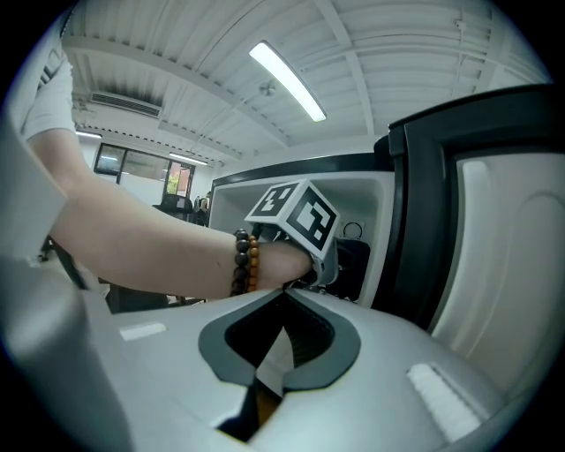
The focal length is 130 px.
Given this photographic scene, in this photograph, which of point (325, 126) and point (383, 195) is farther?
point (325, 126)

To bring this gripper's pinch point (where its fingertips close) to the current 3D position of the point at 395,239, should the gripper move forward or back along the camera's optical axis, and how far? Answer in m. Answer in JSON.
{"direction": "back", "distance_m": 0.038}

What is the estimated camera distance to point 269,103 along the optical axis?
172.6cm

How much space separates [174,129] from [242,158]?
2098mm

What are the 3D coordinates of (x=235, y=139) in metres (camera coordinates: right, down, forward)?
(-1.252, -2.147, 2.992)

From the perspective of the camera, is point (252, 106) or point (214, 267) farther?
point (252, 106)

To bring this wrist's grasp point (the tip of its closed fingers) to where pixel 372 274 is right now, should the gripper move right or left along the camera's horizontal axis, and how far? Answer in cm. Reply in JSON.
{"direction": "right", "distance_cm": 9.3}

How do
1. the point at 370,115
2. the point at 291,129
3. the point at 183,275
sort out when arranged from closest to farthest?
the point at 183,275 < the point at 370,115 < the point at 291,129

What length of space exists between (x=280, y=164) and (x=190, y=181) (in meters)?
5.02

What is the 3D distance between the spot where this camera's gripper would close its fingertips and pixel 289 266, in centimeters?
3.1

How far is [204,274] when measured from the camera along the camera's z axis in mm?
104

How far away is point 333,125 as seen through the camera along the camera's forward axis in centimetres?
196.5

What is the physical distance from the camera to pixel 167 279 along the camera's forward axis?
89mm

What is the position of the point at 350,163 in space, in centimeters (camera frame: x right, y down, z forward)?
(7.2, -6.4, 12.8)

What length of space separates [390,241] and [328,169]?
10.5 centimetres

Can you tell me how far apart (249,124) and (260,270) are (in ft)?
10.17

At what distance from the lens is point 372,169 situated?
0.378 ft

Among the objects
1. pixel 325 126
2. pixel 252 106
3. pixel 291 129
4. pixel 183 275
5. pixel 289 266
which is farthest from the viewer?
pixel 291 129

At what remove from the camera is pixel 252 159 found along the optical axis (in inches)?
140.57

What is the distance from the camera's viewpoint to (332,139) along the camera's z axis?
220.4 centimetres

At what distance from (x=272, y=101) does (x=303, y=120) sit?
641 mm

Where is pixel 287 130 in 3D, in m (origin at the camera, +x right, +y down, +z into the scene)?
(0.068, -1.910, 2.408)

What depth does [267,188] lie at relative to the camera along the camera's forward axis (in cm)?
23.4

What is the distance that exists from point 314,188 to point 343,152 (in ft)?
8.08

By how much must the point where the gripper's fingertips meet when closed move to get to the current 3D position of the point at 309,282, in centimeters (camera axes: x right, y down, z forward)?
(3.5, 1.3, 3.5)

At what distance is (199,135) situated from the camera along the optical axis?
109.11 inches
